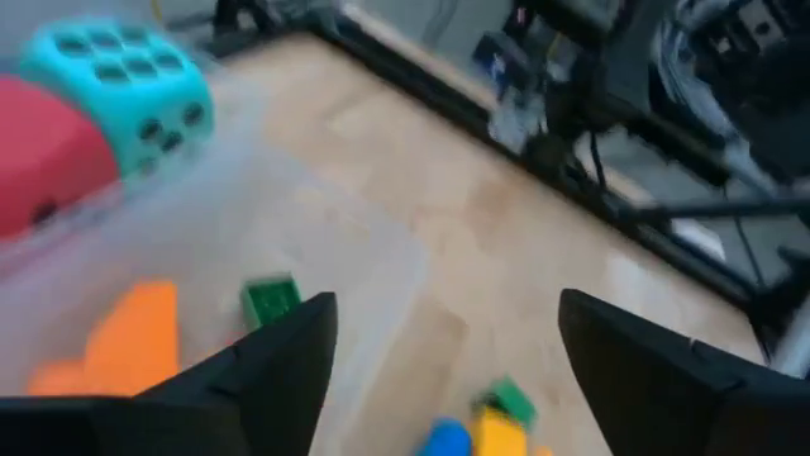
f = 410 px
Q: Look at the green block seen at (268, 297): is the red die seen at (57, 162) to its left or its right in the photo?
A: left
Q: In the image, should the red die seen at (57, 162) move up or down to reach the green block seen at (268, 297)?
A: down
